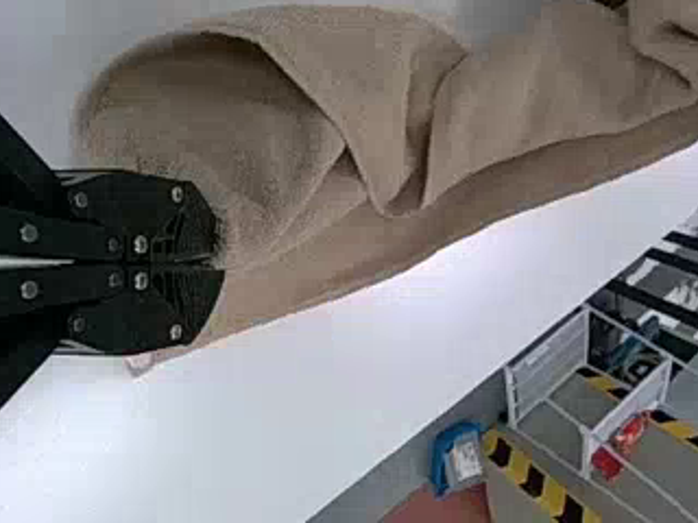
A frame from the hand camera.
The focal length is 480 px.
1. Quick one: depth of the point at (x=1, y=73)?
Its depth is about 24.1 cm.
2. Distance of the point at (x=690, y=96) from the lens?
The depth is 33.2 cm.
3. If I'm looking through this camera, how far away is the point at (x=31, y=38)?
Its depth is about 24.2 cm.
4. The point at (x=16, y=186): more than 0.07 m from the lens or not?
Yes
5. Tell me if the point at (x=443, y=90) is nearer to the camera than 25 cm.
No
